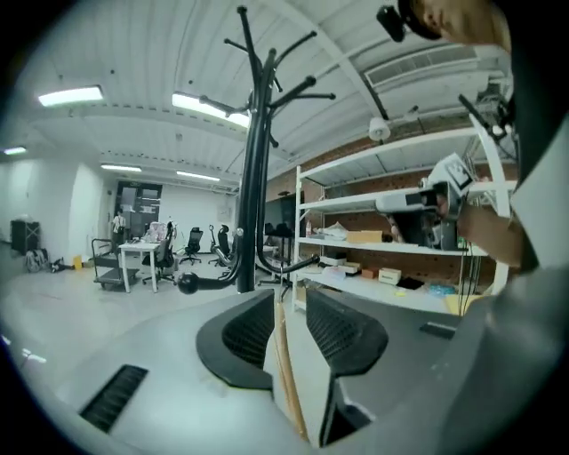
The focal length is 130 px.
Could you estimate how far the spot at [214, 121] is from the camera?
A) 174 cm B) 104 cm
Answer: A) 174 cm
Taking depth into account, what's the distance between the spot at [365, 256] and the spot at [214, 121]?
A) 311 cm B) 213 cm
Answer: A) 311 cm
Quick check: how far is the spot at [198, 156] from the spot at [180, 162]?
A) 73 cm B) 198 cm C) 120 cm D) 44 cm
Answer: A) 73 cm
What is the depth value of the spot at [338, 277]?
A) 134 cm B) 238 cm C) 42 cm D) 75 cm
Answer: A) 134 cm
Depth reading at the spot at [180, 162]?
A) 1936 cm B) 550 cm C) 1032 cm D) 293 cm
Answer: D) 293 cm
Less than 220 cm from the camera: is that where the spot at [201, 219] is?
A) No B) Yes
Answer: A) No
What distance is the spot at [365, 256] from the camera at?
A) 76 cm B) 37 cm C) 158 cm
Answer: C) 158 cm
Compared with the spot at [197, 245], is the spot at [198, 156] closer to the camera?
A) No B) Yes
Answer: B) Yes
